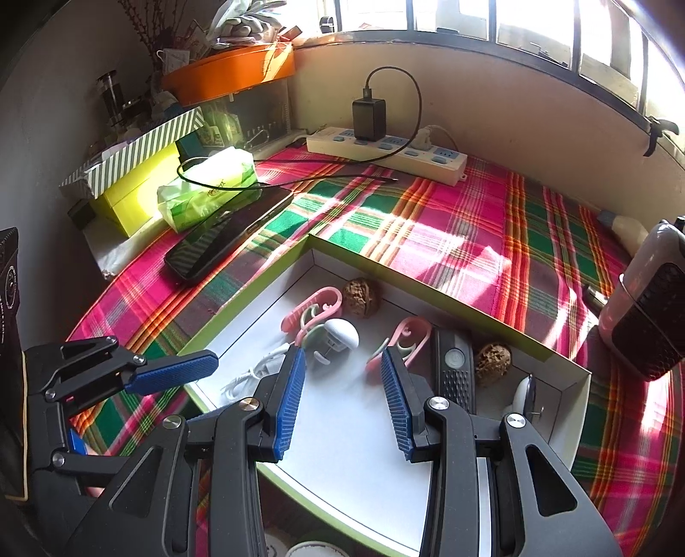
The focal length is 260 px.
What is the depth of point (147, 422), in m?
0.146
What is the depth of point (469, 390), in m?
0.131
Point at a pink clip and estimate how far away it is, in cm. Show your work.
Location: (329, 298)
Edges: (288, 333), (341, 294)
Size in the image = sqrt((341 - 288)^2 + (333 - 294)^2) = 66 px
Physical size ≈ 4.7 cm
Distance = focal length * physical size / size in the image = 260 * 4.7 / 66 = 18.5 cm
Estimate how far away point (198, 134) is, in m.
0.433
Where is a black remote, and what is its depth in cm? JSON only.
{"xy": [453, 352], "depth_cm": 14.7}
